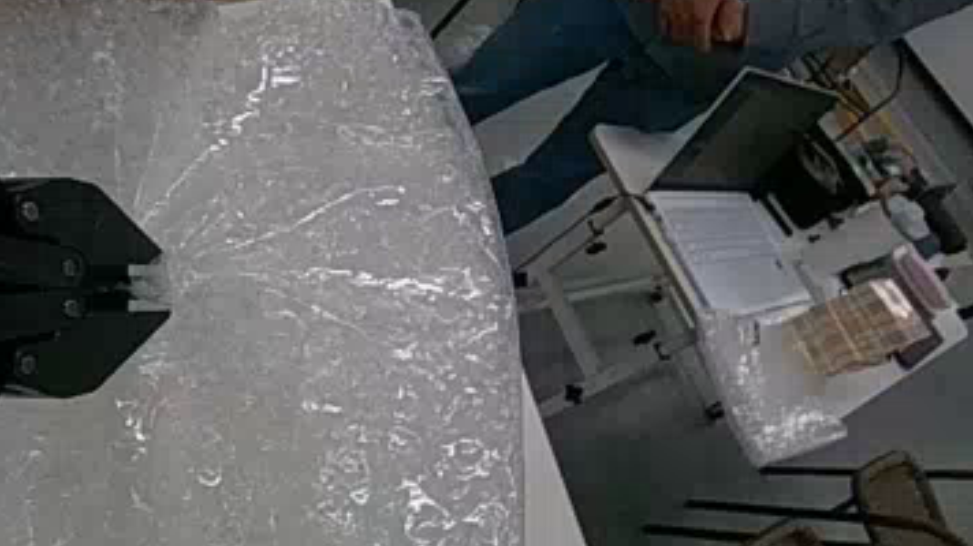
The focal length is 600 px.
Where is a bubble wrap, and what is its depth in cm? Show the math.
Location: (783, 427)
Edges: (732, 317), (799, 451)
Size in pixels = √((799 − 732)² + (451 − 317)²) = 150 px
Real size ≈ 20.9 cm
Distance from the camera = focal length × real size ÷ size in pixels = 600 × 20.9 ÷ 150 = 83.6 cm
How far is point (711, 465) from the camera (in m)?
1.903
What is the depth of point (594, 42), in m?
1.043
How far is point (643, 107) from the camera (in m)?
1.070
